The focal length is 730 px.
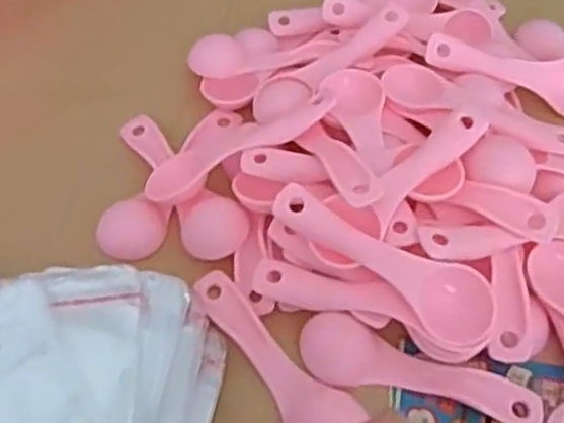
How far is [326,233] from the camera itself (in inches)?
14.00

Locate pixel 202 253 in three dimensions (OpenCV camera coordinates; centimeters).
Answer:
(-4.2, 2.0, 38.4)

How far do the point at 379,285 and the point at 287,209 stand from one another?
0.056 m

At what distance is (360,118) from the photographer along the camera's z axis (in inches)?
15.45

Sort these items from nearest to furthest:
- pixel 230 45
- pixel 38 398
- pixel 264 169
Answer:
1. pixel 38 398
2. pixel 264 169
3. pixel 230 45

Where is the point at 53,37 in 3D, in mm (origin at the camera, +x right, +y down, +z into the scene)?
(-160, -122, 494)

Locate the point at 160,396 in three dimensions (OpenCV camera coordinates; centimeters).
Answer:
(-5.4, 8.0, 33.5)

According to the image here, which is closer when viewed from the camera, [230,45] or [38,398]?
[38,398]

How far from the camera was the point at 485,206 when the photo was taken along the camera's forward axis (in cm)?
36.7

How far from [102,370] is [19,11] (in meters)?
0.285

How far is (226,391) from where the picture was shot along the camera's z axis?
34.8 centimetres

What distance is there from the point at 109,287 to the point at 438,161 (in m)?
0.175

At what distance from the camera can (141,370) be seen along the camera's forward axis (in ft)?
1.106

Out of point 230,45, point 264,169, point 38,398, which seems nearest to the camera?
point 38,398

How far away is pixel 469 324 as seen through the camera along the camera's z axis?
0.346 meters

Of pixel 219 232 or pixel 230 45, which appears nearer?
pixel 219 232

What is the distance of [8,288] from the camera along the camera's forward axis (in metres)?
0.358

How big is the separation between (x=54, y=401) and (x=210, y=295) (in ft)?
0.285

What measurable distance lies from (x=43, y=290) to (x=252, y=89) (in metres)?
0.168

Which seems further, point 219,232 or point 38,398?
point 219,232

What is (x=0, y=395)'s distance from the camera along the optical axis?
0.334 m

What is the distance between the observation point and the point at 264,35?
0.461 meters

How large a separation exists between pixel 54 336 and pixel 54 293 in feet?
0.068
